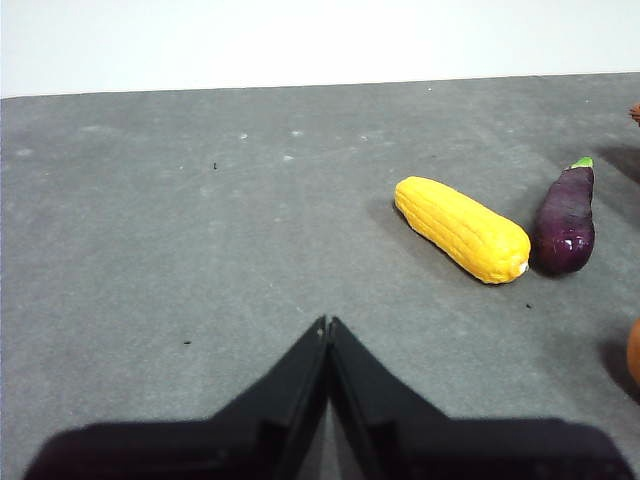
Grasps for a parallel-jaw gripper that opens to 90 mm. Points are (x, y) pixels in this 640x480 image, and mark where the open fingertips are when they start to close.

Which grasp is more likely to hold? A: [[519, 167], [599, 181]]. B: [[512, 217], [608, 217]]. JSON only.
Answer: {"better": "B", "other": "off_balance"}

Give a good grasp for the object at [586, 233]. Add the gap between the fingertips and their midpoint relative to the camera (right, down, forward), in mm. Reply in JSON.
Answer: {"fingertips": [[526, 206], [599, 222]], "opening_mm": 55, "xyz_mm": [194, -22, 378]}

